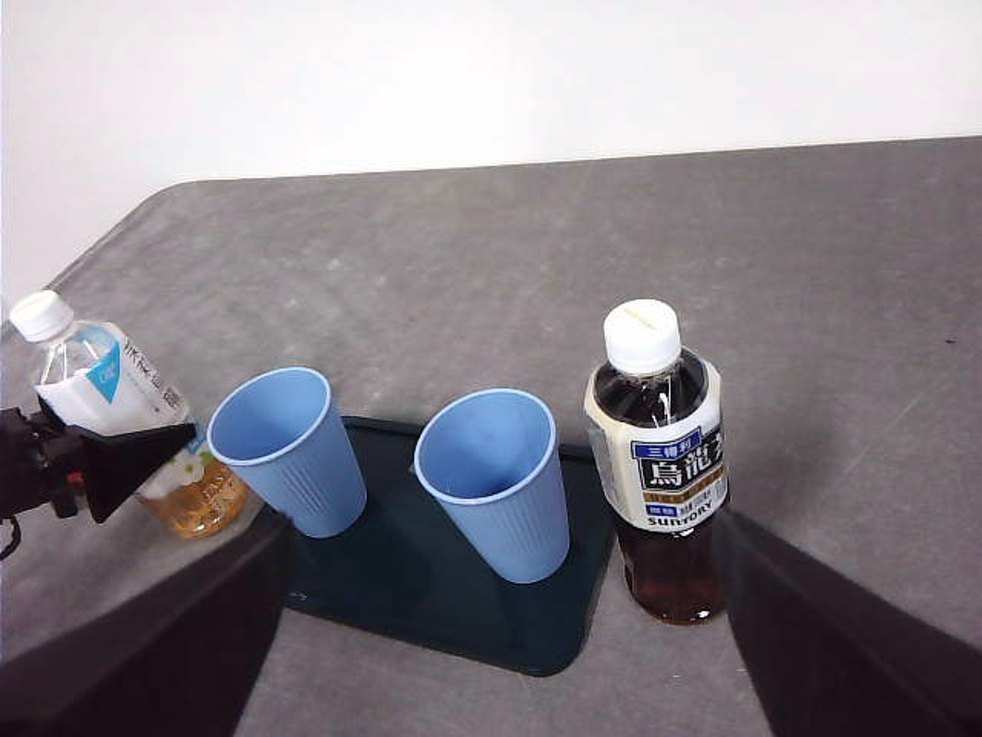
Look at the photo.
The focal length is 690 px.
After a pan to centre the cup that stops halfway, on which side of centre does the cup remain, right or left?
left
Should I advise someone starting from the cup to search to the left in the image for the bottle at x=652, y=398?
no
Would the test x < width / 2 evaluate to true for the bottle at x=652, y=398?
no
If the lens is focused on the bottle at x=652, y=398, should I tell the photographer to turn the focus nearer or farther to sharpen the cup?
farther
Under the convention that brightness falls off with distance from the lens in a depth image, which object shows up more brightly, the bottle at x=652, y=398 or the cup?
the bottle
